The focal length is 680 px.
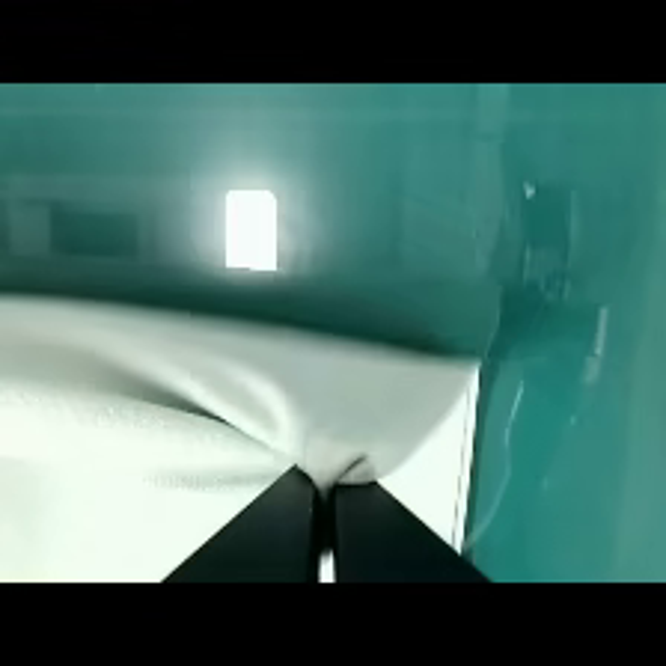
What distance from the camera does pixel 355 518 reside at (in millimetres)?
130

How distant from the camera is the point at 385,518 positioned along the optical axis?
0.421 ft

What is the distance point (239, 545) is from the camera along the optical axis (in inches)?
4.52

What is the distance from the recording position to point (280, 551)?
0.371 ft

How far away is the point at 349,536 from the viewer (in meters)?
0.12

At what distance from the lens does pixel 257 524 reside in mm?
126

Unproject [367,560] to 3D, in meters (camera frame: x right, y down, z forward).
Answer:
(0.013, 0.032, 0.114)

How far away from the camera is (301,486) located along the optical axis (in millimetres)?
143

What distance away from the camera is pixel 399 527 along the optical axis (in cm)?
12.4

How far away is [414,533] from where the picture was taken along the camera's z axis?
4.80 inches
